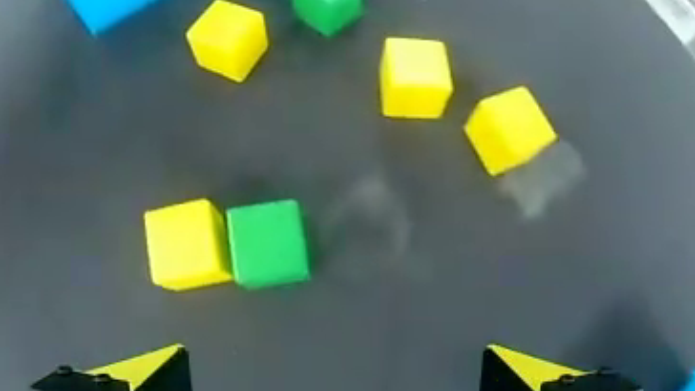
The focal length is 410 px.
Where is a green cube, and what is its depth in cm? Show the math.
Location: (272, 243)
Edge pixels: (261, 202), (274, 287)
Size in pixels = √((274 - 261)² + (287 - 202)²) = 86 px
True size ≈ 3.4 cm
Depth = focal length × true size / size in pixels = 410 × 3.4 / 86 = 16.2 cm
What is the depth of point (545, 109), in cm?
20.6
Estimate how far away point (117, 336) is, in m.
0.166
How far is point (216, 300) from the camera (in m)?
0.174
